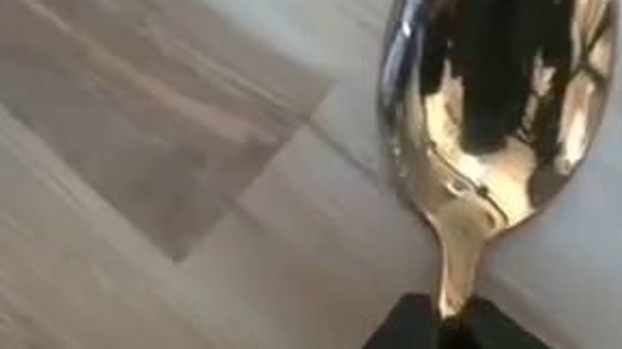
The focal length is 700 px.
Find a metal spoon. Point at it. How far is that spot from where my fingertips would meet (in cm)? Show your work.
Where the fingertips would meet: pixel (447, 326), depth ≈ 10.9 cm
Metal spoon: pixel (506, 20), depth ≈ 10.0 cm
Ahead = object depth - fingertip depth = 10.0 - 10.9 = -0.9 cm
Right of the fingertips ≈ 0.8 cm
Down from the fingertips ≈ -4.5 cm
Total distance = sqrt(ahead^2 + right^2 + down^2) = sqrt((-0.9)^2 + 0.8^2 + (-4.5)^2) = 4.7 cm
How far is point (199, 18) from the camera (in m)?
0.110
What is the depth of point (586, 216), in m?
0.102
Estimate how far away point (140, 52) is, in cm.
11.0
